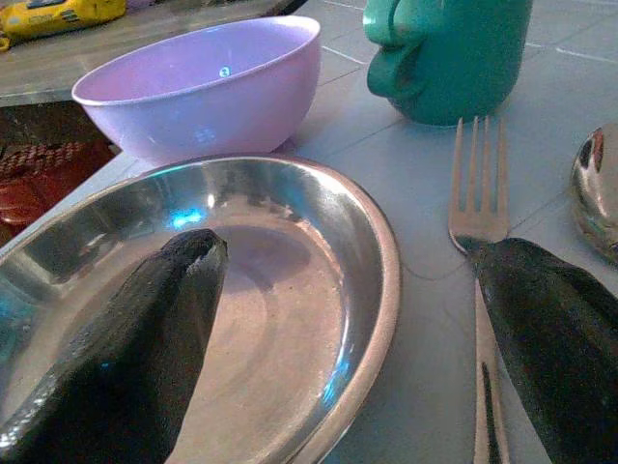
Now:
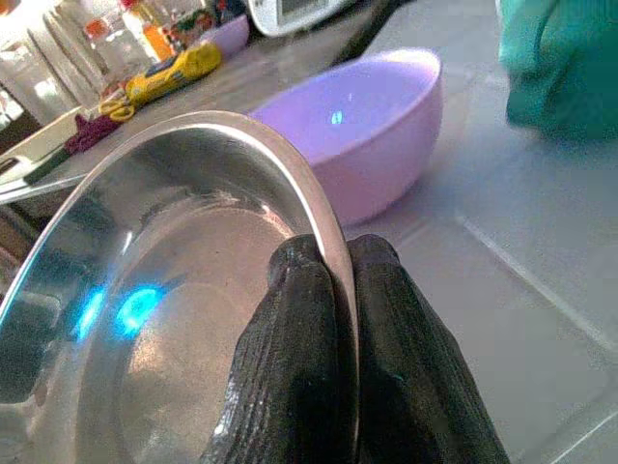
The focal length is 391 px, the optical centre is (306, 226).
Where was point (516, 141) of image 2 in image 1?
[379, 119]
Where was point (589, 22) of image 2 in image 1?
[429, 14]
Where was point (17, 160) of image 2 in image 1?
out of view
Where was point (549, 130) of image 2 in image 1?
[401, 108]
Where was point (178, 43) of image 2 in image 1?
out of view
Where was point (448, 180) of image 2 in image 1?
[318, 143]
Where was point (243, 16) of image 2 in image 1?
out of view
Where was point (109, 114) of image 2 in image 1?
out of view
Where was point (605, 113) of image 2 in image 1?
[440, 98]
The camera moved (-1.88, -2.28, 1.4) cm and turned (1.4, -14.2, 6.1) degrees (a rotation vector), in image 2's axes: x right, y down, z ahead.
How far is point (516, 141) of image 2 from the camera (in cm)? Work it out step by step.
In image 1: (379, 119)
Lens distortion: small
Without the rotation = (379, 119) rotated by (-1.4, 14.2, -6.1) degrees = (473, 108)
Disparity in x = 473 − 516 = -43 px
Pixels from centre = 473 − 306 = 167 px
Depth = (focal length × move right − pixels from centre × move ahead) / disparity = (391 × (-1.88) − 167 × 1.4) / (-43) = (-735.08 − 233.8) / (-43) = -968.88 / (-43) = 22.5 cm
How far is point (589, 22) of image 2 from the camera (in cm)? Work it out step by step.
In image 1: (429, 14)
Lens distortion: small
Without the rotation = (429, 14) rotated by (-1.4, 14.2, -6.1) degrees = (518, -15)
Disparity in x = 518 − 589 = -71 px
Pixels from centre = 518 − 306 = 212 px
Depth = (focal length × move right − pixels from centre × move ahead) / disparity = (391 × (-1.88) − 212 × 1.4) / (-71) = (-735.08 − 296.8) / (-71) = -1031.88 / (-71) = 14.5 cm
